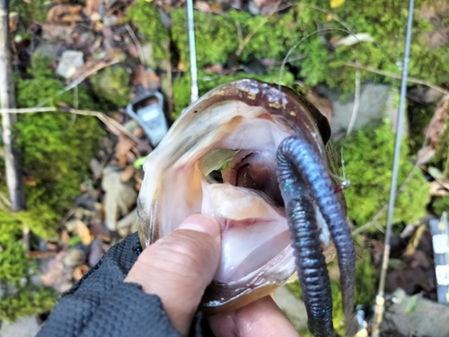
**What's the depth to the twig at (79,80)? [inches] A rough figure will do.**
37

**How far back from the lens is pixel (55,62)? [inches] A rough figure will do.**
38

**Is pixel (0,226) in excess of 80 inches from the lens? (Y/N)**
N

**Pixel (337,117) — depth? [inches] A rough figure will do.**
35

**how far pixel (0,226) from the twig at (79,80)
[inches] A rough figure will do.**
10

